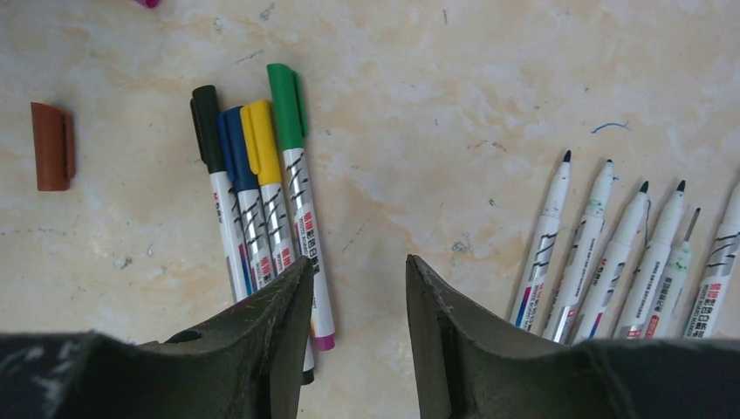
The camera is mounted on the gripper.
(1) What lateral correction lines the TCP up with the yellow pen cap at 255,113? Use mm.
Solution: 51 millimeters to the left
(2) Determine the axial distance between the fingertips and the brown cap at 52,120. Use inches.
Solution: 2.7 inches
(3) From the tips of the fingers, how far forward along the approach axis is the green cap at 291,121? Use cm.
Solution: 6.9 centimeters
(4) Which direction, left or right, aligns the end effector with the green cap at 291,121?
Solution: Left
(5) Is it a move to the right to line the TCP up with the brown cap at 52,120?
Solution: Nope
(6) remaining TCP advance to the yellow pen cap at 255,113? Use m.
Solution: 0.071 meters
